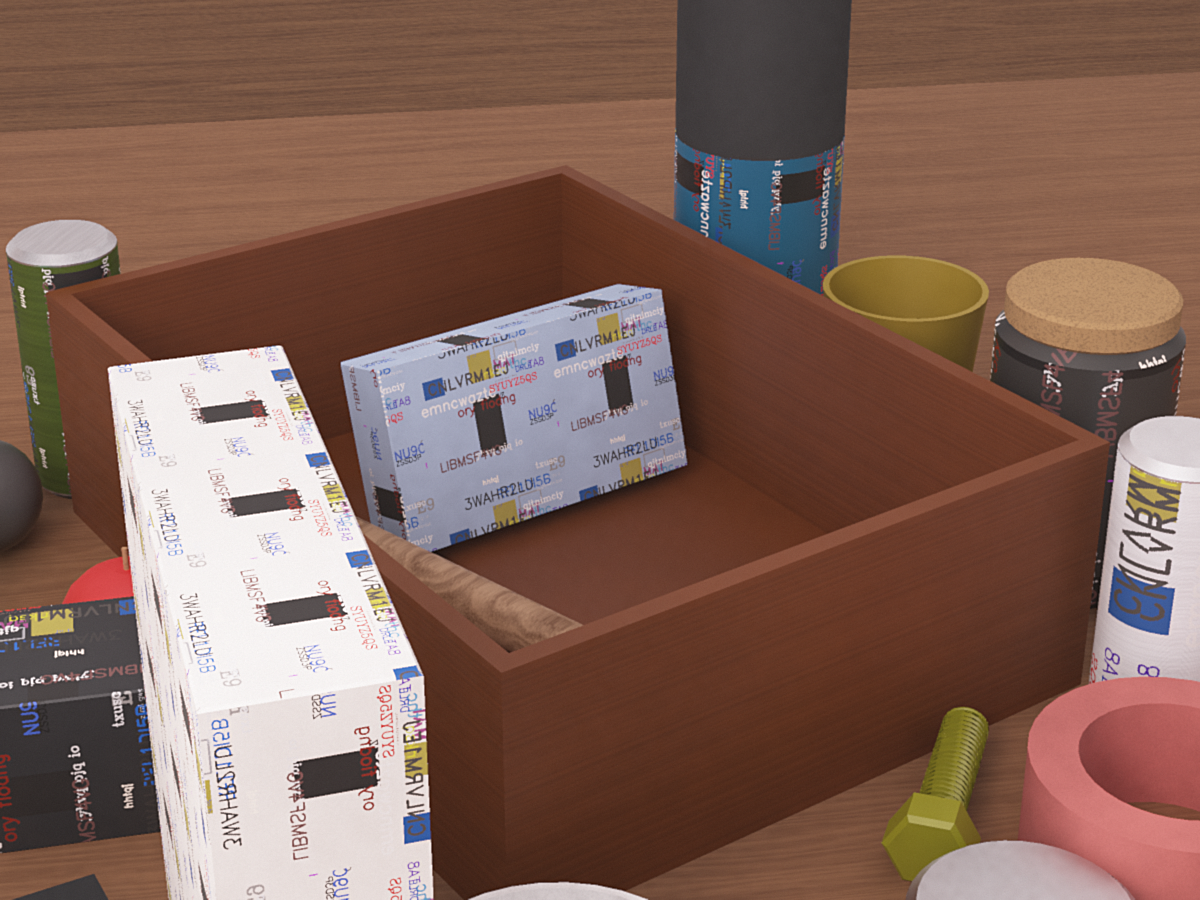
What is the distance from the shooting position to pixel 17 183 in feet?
4.982

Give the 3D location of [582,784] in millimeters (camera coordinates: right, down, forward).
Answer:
(-6, 123, 812)

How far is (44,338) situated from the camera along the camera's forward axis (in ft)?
3.535

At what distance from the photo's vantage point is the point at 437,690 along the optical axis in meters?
0.813

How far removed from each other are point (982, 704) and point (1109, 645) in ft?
0.194

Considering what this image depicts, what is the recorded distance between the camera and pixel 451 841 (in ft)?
2.753

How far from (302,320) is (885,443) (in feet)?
1.022

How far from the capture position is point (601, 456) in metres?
1.098

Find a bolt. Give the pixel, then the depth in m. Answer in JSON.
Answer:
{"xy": [940, 798], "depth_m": 0.849}

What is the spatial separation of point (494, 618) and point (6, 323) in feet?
1.562

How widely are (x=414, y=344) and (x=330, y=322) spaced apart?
95 millimetres

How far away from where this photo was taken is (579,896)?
0.781m

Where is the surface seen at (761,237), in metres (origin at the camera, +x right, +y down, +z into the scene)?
(0.083, -0.109, 1.133)

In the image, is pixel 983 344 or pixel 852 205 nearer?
pixel 983 344

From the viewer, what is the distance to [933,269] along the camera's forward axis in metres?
1.105

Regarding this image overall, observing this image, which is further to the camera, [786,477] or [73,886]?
[786,477]

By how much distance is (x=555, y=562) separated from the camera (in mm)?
1062

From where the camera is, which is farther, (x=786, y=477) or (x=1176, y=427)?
(x=786, y=477)
